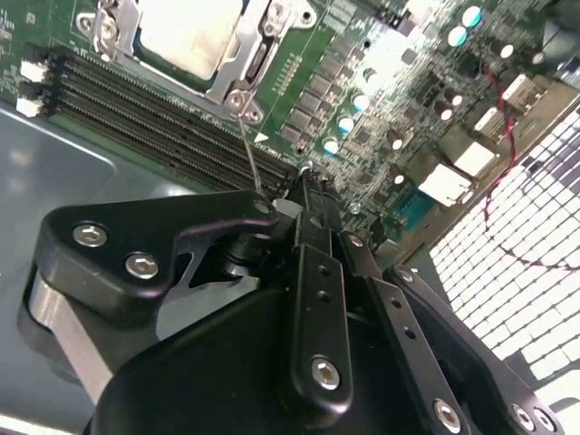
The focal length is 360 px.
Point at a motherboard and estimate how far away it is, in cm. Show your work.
Pixel: (372, 94)
Edge pixels: (60, 125), (546, 125)
Size in the image = 546 − 60 = 486 px
Physical size ≈ 25.3 cm
Distance from the camera = focal length × physical size / size in the image = 360 × 25.3 / 486 = 18.7 cm
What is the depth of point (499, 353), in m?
0.135
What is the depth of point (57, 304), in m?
0.069
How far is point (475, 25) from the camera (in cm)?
16.2
